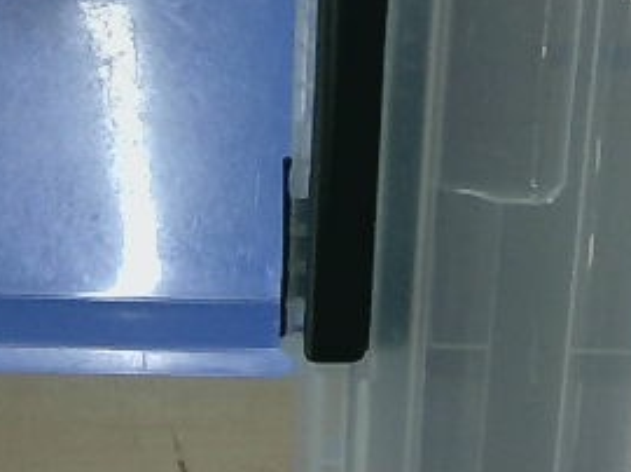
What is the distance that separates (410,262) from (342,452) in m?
0.061

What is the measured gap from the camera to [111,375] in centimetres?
48.9

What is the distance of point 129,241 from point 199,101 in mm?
71

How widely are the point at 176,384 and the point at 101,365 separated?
0.039 metres

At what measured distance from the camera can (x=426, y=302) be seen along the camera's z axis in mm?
319

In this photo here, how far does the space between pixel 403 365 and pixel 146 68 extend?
20.6 cm

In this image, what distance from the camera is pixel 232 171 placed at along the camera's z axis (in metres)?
0.480

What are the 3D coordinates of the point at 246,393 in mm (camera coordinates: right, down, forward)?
(-31, 71, 511)

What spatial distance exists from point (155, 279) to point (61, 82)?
0.095m

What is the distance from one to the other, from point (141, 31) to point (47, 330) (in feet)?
0.447

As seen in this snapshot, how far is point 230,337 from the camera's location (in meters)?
0.486

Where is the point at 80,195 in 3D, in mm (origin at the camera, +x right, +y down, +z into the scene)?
(-101, -19, 486)

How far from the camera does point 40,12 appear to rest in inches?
18.22

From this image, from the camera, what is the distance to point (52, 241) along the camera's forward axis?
49.3 cm

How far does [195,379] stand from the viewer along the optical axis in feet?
1.671

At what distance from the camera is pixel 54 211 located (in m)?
0.489

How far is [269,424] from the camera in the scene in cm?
51.5

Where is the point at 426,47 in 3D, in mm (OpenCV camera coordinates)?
(30, -52, 295)
